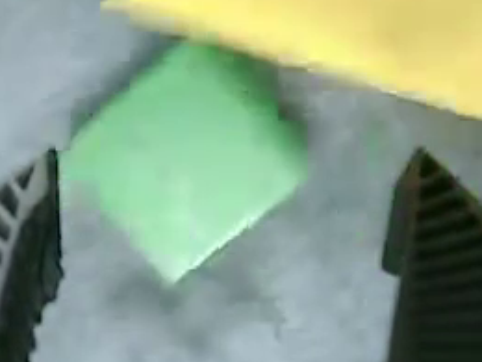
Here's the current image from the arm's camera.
is the green square seen at column 190, row 155 thinner than 0.063 metres across
Reply YES or NO. YES.
